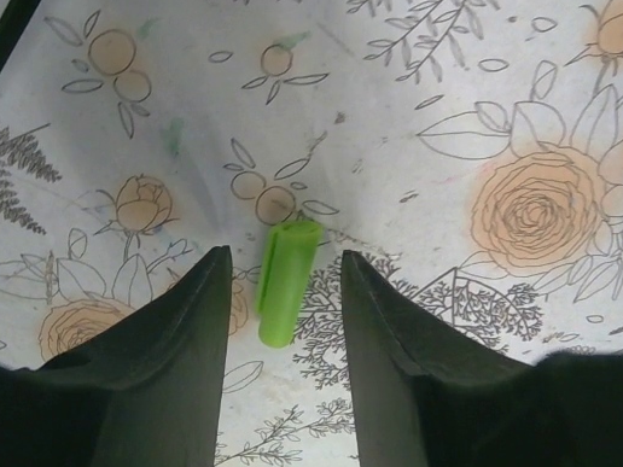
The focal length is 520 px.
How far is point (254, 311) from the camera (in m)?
0.17
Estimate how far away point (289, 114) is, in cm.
14.2
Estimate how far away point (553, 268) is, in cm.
16.1
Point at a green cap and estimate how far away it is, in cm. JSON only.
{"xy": [295, 237], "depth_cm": 14.8}
